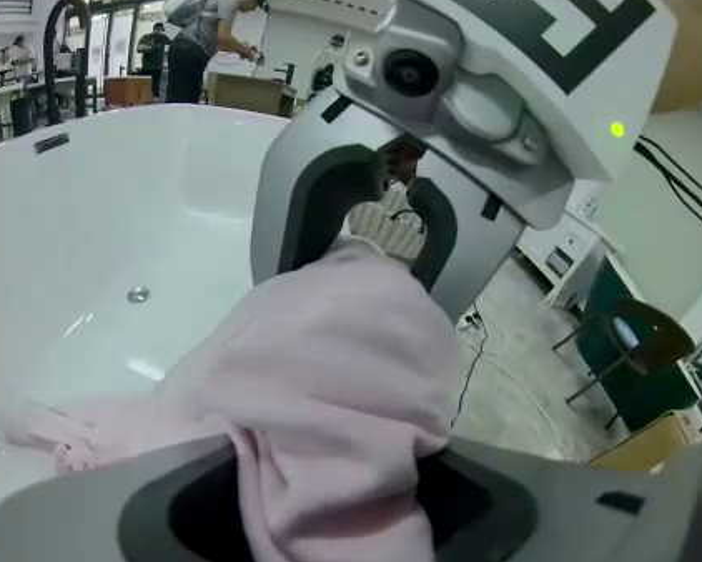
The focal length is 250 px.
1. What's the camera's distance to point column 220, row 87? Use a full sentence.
Along the camera's viewing axis, point column 220, row 87 is 140.9 cm out.
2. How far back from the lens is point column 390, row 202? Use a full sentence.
In this image, the depth of point column 390, row 202 is roughly 118.2 cm.
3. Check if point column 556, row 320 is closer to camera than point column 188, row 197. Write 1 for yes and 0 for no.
0
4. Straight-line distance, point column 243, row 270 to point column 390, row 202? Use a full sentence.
The Euclidean distance from point column 243, row 270 to point column 390, row 202 measures 73.6 cm.
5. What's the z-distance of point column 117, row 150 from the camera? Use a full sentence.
The range from the camera to point column 117, row 150 is 57.6 cm.
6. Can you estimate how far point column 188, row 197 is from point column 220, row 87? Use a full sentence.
The distance of point column 220, row 87 from point column 188, row 197 is about 104.7 cm.
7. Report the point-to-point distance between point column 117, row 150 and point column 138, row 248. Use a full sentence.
The 3D distance between point column 117, row 150 and point column 138, row 248 comes to 36.3 cm.
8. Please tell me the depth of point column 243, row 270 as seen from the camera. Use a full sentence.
The distance from the camera to point column 243, row 270 is 87.1 cm.
